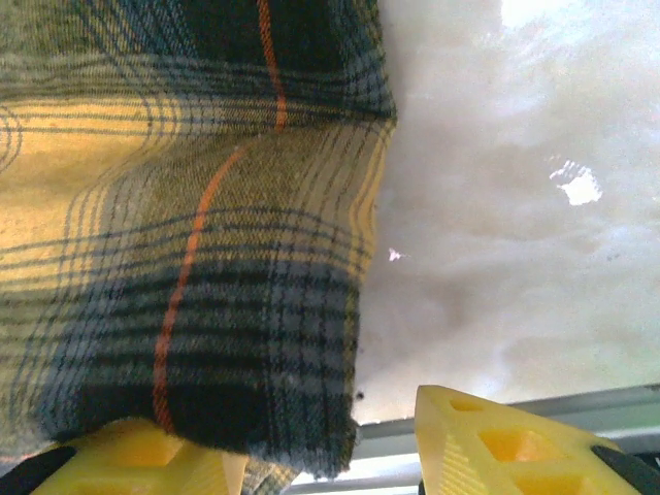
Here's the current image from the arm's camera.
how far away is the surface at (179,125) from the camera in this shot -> 10.5cm
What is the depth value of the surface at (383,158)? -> 9.7cm
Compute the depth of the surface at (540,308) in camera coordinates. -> 11.0cm
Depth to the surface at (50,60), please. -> 10.3cm
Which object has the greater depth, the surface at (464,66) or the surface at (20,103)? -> The surface at (20,103)
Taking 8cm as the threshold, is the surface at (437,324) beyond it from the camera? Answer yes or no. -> Yes
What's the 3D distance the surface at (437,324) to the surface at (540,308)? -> 2.8cm
